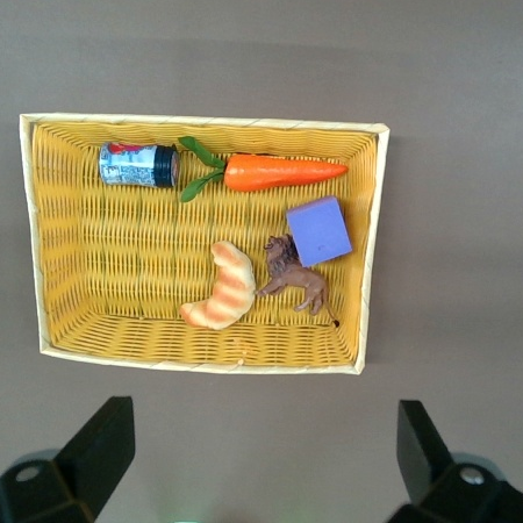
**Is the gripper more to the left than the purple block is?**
yes

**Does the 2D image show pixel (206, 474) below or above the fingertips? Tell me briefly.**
In the 2D image, pixel (206, 474) is below the fingertips.

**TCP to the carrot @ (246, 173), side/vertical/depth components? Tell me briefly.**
Approximately 0.047 m left, 0.101 m up and 0.362 m forward.

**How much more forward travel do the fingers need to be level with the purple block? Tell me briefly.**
The purple block is 0.343 m ahead.

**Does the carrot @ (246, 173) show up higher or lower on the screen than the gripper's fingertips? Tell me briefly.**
The carrot @ (246, 173) is higher in the photo.

